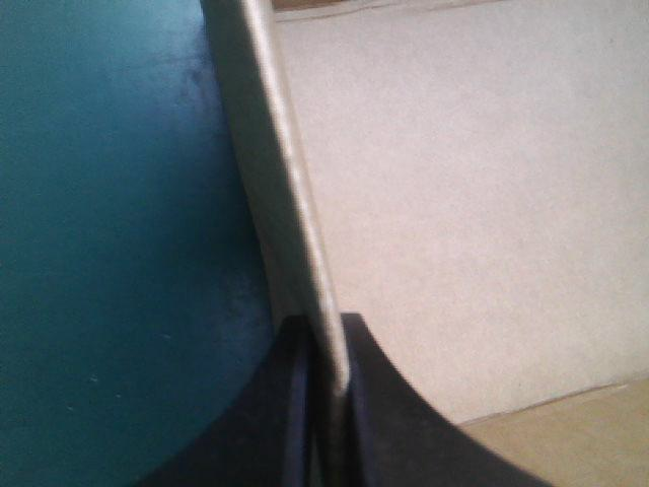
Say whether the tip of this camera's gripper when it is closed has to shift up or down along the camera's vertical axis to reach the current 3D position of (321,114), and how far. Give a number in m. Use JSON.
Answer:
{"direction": "up", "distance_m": 0.070}

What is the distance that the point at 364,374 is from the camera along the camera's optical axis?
0.287 ft

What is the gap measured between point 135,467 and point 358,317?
12.7 centimetres

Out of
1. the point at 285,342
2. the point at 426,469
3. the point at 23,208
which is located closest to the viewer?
the point at 426,469

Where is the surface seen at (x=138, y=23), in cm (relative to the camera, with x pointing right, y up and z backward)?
(-5.6, 6.0, -15.5)

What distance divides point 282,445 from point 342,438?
0.030 meters

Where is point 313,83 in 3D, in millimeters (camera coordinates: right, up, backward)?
(-2, 48, -180)

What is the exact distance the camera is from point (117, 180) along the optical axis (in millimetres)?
164

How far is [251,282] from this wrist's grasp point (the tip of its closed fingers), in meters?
0.066

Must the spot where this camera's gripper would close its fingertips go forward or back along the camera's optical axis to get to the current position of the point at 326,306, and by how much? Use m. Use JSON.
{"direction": "back", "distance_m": 0.030}

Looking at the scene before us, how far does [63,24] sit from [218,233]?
0.079 m

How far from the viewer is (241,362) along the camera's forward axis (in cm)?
18.6

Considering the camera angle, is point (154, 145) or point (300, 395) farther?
point (154, 145)

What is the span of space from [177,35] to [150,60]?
12mm

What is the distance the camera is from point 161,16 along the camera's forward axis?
0.156 metres

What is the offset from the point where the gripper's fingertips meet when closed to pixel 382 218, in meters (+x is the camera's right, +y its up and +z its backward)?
(0.023, 0.032, -0.073)

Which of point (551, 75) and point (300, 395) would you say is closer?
point (300, 395)

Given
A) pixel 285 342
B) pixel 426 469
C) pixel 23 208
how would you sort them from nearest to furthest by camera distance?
pixel 426 469 → pixel 285 342 → pixel 23 208

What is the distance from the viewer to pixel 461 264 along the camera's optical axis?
7.99 inches

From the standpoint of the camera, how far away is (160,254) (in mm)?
172

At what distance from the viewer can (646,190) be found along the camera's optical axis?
21.2 centimetres

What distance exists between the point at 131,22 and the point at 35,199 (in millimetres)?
63

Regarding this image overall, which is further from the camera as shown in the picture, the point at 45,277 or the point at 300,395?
the point at 45,277

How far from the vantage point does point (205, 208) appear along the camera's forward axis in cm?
17.2

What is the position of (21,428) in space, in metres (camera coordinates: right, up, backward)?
(-0.103, -0.073, -0.175)

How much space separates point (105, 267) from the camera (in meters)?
0.169
